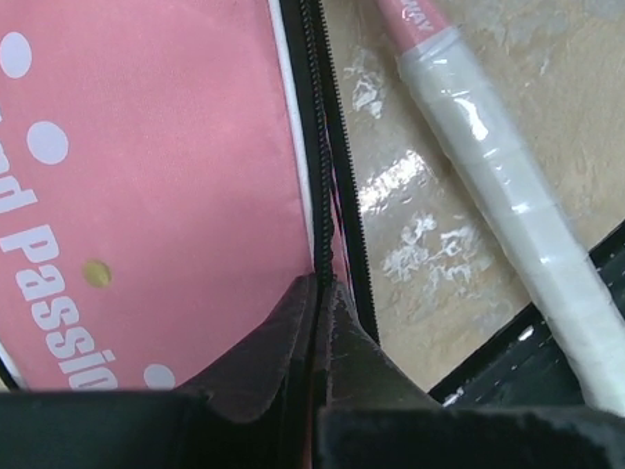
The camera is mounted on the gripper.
more distant: pixel (97, 248) or pixel (553, 114) = pixel (553, 114)
depth of the racket @ (508, 220) (cm) = 19.8
pixel (53, 103) distance to camera (cm) = 14.6
pixel (17, 253) distance from lens (cm) = 16.0
camera depth of pixel (599, 381) (cm) = 21.1
pixel (194, 17) camera range (cm) = 13.7
depth at pixel (166, 324) (cm) = 15.8
